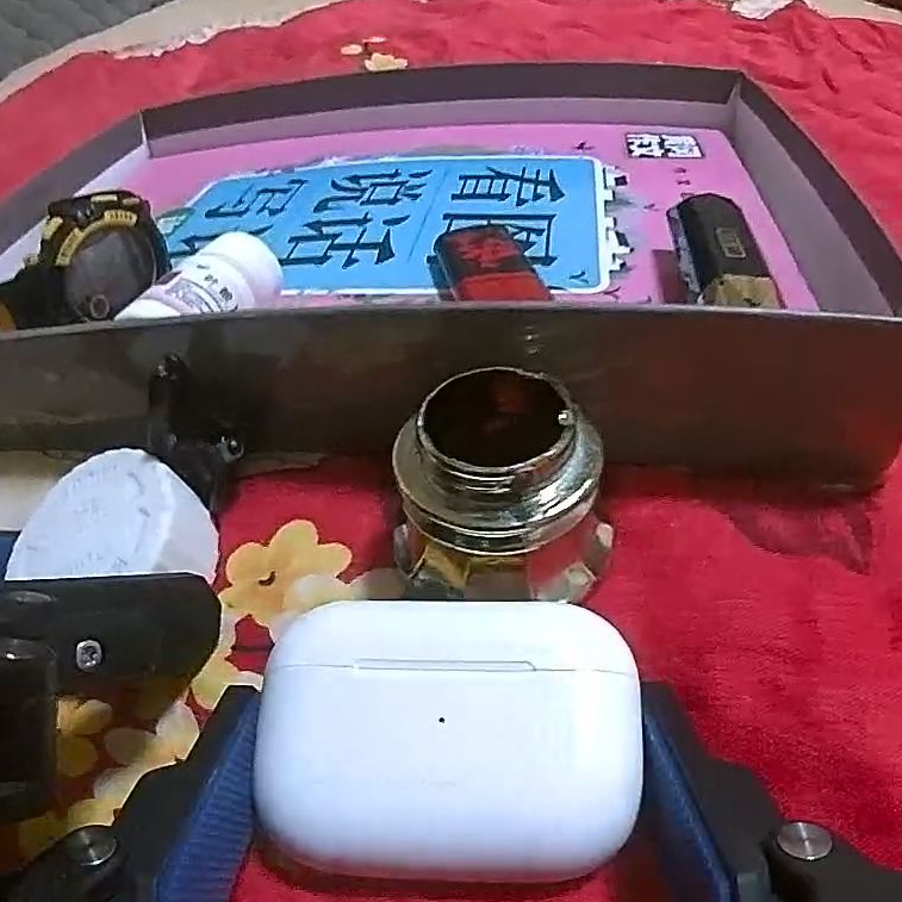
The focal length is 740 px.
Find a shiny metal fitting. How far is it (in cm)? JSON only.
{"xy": [496, 464], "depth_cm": 12.6}
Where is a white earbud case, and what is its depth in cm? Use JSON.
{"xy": [429, 738], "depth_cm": 10.0}
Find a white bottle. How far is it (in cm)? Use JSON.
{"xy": [230, 275], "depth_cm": 17.2}
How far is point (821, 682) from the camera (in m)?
0.116
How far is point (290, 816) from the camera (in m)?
0.097
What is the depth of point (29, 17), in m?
0.759
